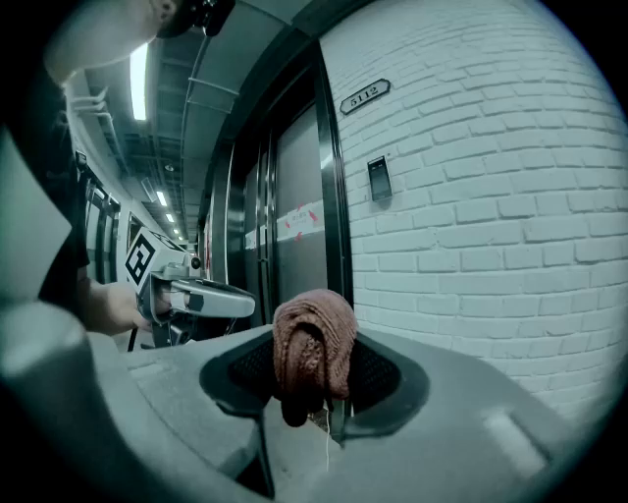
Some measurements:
[request] checking depth order, the spot at [193, 153] or the spot at [362, 262] nearer the camera?
[reply] the spot at [362, 262]
[request] Camera distance of the spot at [295, 332]?
[reply] 6.6 centimetres
[request] At which pixel can you see a folded reddish-brown cloth, and how far away, in cm?
[reply] [311, 349], 6.5 centimetres
